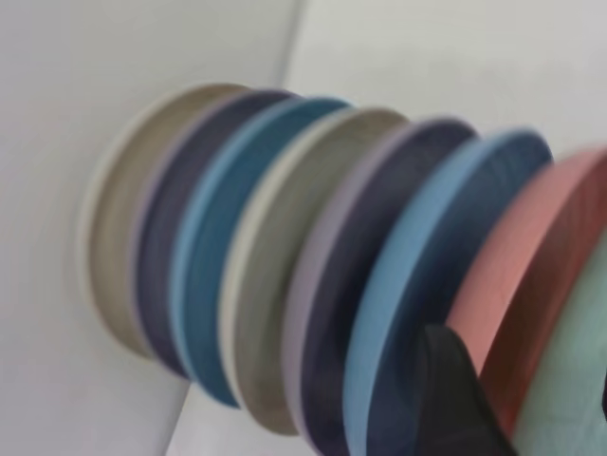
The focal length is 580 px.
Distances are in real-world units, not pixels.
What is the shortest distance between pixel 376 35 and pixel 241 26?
0.359 feet

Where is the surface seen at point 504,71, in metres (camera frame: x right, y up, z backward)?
(0.139, 0.117, -0.419)

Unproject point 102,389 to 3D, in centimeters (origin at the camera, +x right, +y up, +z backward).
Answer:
(-14.1, -10.5, -39.9)

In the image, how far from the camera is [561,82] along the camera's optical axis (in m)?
0.400

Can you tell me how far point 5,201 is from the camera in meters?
0.312

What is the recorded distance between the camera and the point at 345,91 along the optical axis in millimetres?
477

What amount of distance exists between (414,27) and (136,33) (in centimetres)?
21.6

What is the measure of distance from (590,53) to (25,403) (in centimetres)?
42.3

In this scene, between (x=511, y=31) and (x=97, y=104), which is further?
(x=511, y=31)

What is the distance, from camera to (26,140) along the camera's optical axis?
0.315 m

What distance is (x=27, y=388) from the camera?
349 mm

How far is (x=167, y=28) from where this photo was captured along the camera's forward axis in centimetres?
37.9

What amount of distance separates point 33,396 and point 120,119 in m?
0.176

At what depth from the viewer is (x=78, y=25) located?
1.067ft

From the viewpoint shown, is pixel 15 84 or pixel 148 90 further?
pixel 148 90

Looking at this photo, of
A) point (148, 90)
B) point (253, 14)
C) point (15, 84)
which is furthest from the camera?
point (253, 14)

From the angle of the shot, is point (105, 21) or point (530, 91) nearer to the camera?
point (105, 21)

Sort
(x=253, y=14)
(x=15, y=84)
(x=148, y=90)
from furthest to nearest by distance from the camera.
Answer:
(x=253, y=14)
(x=148, y=90)
(x=15, y=84)

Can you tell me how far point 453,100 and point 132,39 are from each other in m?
0.229

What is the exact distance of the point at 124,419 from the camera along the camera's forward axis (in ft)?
1.385

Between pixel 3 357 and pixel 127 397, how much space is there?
0.360 feet

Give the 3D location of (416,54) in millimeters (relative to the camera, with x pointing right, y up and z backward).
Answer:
(83, 140, -453)

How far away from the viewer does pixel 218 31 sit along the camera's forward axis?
418 mm
